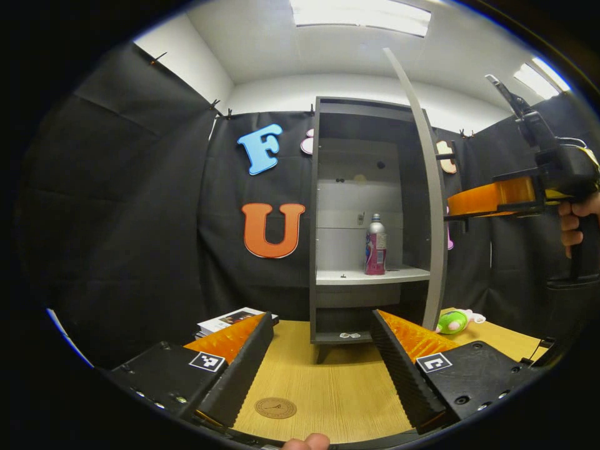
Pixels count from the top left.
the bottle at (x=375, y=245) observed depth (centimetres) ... 51
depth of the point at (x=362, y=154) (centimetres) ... 77
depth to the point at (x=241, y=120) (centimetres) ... 107
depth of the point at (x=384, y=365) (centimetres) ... 41
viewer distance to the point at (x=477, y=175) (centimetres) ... 94
